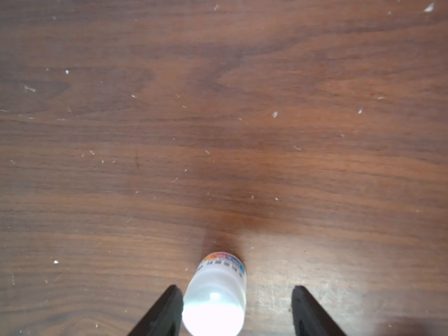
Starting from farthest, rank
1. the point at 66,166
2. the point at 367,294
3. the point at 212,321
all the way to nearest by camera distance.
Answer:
the point at 66,166 > the point at 367,294 > the point at 212,321

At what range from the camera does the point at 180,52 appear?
0.405 feet

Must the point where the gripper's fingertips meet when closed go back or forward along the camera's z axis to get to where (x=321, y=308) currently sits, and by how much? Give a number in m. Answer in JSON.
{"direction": "back", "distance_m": 0.021}

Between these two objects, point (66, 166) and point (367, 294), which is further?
point (66, 166)

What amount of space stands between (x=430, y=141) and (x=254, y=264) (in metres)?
0.13

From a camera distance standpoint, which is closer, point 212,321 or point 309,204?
point 212,321

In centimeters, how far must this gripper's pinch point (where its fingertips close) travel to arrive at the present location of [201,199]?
5.5

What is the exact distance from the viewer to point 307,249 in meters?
0.12

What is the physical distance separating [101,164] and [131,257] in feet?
0.21

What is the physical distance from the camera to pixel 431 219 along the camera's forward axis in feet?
0.36

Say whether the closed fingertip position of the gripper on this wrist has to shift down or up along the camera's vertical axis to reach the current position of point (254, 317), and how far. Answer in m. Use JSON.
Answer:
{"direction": "down", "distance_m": 0.045}

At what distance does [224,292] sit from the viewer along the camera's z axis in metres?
0.10

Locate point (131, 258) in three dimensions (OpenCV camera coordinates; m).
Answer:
(-0.067, 0.063, 0.139)

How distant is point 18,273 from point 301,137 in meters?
0.23

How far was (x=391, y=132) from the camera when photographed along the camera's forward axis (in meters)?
0.11

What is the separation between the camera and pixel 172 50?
0.407 ft

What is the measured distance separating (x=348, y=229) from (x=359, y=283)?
0.123 ft

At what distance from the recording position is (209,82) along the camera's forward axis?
123 mm

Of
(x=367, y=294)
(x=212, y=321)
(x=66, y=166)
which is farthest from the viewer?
(x=66, y=166)

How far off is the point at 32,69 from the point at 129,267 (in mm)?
142

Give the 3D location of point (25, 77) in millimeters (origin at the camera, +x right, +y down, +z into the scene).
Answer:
(-133, -56, 138)

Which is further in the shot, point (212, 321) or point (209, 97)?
point (209, 97)

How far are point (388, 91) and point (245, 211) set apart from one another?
11.1cm

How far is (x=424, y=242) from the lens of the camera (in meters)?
0.11

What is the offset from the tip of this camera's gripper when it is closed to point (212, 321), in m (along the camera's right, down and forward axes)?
(-0.011, 0.019, 0.003)

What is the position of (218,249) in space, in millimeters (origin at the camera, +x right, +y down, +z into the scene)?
(-4, 53, 129)

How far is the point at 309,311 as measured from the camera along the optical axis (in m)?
0.07
